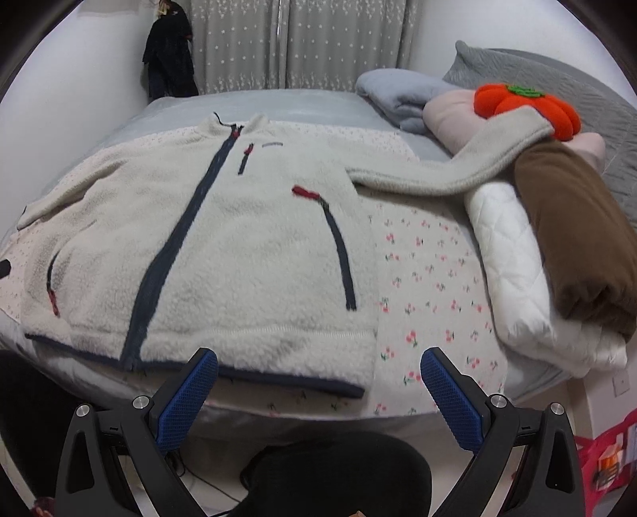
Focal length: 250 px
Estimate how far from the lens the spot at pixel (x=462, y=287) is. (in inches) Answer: approximately 10.9 inches
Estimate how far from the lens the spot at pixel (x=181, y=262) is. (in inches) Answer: approximately 9.3 inches
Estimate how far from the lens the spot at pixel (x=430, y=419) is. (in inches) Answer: approximately 7.8 inches
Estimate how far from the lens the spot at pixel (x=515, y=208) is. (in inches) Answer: approximately 10.3 inches
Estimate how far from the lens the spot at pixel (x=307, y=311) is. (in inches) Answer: approximately 7.9 inches
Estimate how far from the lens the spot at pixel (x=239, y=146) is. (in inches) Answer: approximately 18.0 inches
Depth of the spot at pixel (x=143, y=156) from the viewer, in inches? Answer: approximately 16.4 inches
